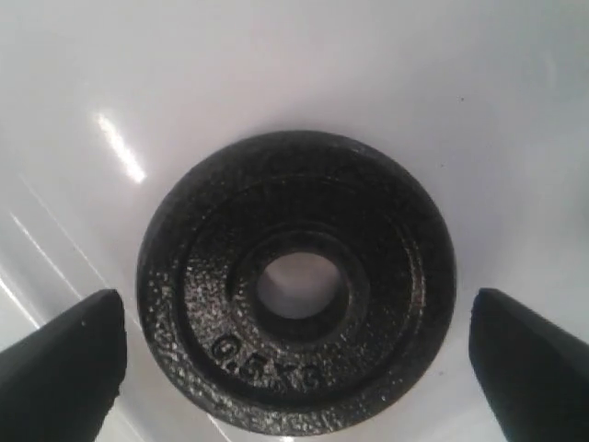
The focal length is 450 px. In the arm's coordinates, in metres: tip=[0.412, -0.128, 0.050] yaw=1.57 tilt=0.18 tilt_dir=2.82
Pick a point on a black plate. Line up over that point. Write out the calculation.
Black plate: pixel (296, 281)
Where the gripper would land: (293, 286)
Offset right in the picture ≈ 0.001 m
Offset up in the picture ≈ 0.002 m
Picture right, in the arm's axes = (cos(yaw), sin(yaw)) = (cos(1.57), sin(1.57)) = (0.001, 1.000)
Picture up, in the arm's axes = (-sin(yaw), cos(yaw)) = (-1.000, 0.001)
Move = offset right × picture right + offset up × picture up = 0.001 × (0.001, 1.000) + 0.002 × (-1.000, 0.001) = (-0.002, 0.001) m
Goal = tip + move = (0.412, -0.128) + (-0.002, 0.001) = (0.410, -0.127) m
Length of the move = √((-0.002)² + 0.001²) = 0.002 m
Lined up before the move (within 0.02 m)? 0.002 < 0.02, so yes
